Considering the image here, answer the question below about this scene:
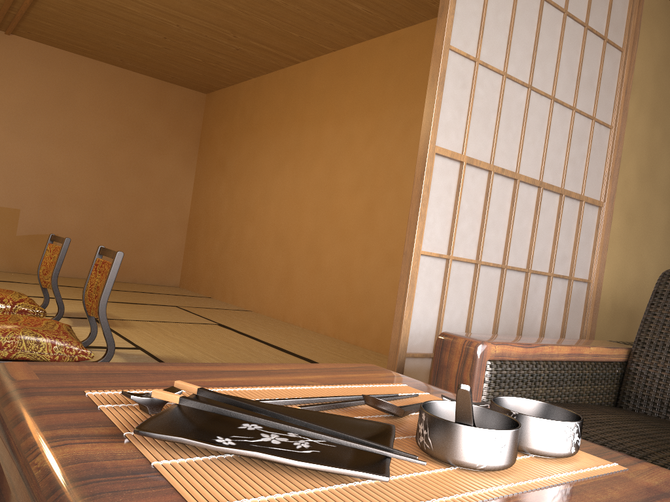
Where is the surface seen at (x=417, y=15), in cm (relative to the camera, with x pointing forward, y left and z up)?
(425, -60, 181)

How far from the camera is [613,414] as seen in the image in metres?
1.24

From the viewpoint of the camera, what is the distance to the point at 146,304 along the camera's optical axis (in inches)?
206

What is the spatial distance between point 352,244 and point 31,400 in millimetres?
4267

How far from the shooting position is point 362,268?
458 cm

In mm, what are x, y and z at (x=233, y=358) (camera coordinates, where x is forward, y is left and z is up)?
(3321, 582, -550)

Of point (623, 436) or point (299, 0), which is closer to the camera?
point (623, 436)

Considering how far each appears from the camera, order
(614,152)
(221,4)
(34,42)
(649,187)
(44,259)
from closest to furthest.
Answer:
(614,152), (649,187), (44,259), (221,4), (34,42)

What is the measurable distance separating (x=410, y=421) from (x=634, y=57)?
215 centimetres

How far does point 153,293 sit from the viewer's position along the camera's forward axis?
20.5ft

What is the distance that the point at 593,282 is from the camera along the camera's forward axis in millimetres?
2200

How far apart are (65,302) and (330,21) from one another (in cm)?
305

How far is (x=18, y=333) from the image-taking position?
8.01 ft

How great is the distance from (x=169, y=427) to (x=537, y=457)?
1.06 ft

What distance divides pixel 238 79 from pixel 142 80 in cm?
127

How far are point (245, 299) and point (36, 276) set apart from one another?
2.32 meters

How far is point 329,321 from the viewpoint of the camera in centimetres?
485

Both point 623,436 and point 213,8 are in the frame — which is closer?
point 623,436

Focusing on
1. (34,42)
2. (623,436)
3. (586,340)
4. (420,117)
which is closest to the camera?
(623,436)

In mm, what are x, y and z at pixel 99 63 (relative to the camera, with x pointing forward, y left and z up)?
(6629, 2688, 2282)

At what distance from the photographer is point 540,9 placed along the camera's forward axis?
188 centimetres

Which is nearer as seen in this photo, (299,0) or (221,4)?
(299,0)

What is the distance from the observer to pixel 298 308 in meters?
5.24
